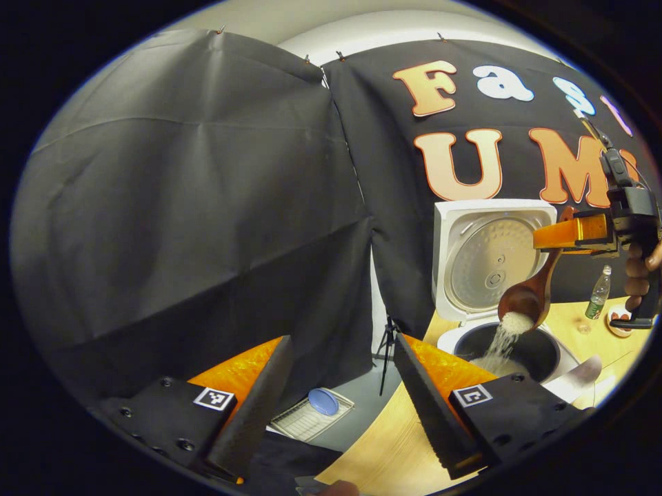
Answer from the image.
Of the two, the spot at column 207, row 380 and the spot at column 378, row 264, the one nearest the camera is the spot at column 207, row 380.
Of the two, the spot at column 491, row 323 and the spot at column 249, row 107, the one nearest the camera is the spot at column 491, row 323.
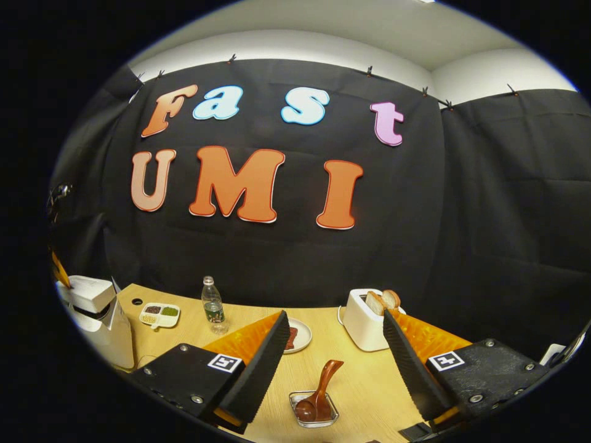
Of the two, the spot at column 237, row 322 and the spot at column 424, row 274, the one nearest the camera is the spot at column 237, row 322.
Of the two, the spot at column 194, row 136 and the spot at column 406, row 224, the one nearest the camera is the spot at column 194, row 136.
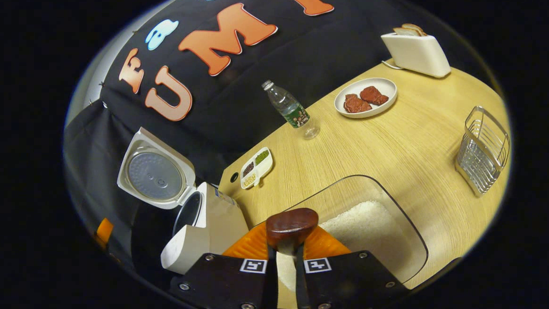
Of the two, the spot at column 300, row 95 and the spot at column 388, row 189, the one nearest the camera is the spot at column 388, row 189.
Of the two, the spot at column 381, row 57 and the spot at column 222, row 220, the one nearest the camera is the spot at column 222, row 220.
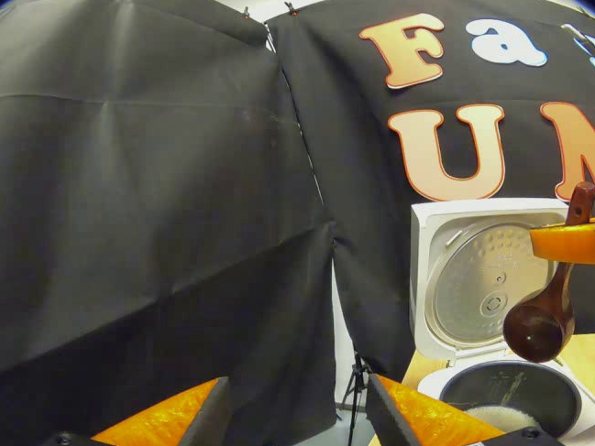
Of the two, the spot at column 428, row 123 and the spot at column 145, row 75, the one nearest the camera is the spot at column 145, row 75.
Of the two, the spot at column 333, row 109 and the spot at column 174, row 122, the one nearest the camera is the spot at column 174, row 122.
